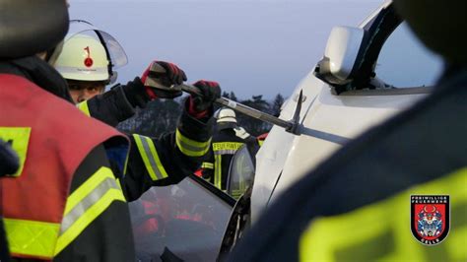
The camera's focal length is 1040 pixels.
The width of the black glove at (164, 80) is 13 cm.
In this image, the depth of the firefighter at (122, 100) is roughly 381 cm.
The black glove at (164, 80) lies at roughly 372 cm from the camera.
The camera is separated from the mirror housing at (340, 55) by 350 cm.
